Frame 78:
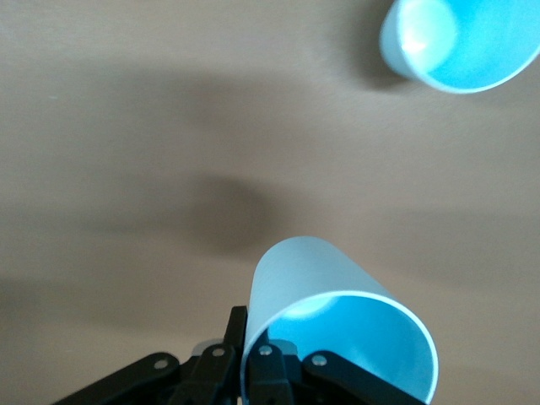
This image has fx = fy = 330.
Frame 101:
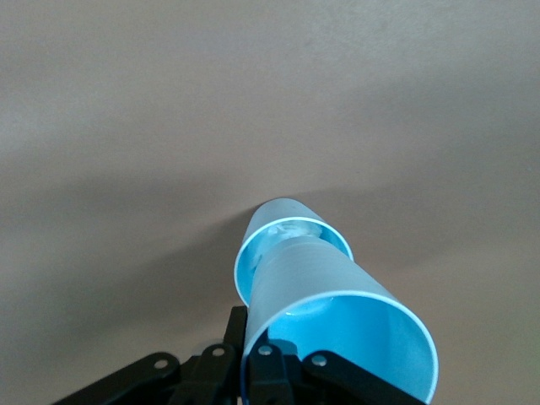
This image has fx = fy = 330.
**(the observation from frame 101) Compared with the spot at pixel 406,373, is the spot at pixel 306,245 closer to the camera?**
no

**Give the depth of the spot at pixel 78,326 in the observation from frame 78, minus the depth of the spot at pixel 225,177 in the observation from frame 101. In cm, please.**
8.2 centimetres

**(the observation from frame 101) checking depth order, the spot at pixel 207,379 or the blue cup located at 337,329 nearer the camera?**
the spot at pixel 207,379

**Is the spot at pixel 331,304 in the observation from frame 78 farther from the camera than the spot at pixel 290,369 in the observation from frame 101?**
yes

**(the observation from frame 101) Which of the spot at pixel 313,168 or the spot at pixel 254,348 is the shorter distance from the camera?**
the spot at pixel 254,348

